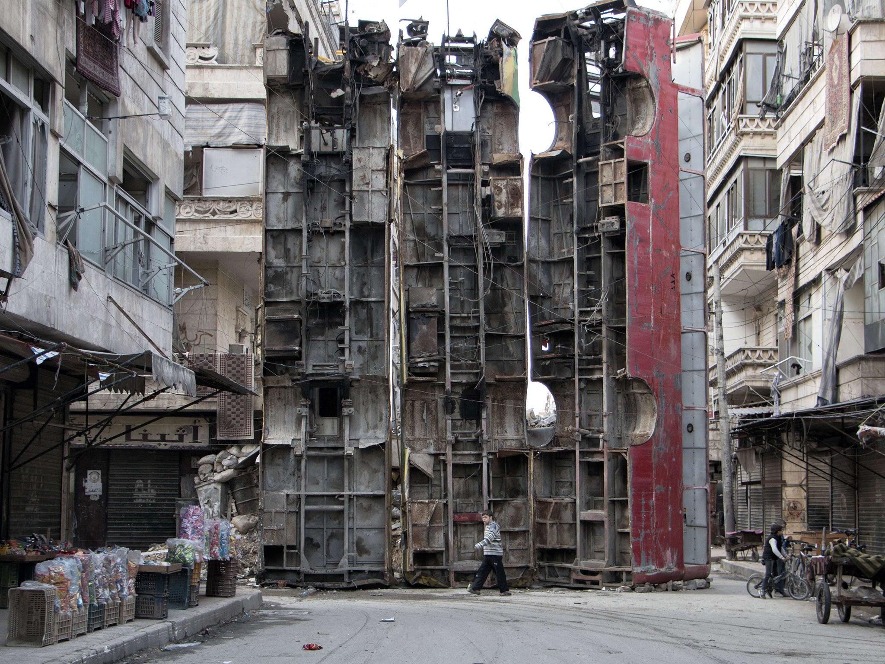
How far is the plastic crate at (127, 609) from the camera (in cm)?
1079.7
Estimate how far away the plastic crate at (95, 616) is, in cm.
1010.2
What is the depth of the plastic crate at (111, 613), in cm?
1045.3
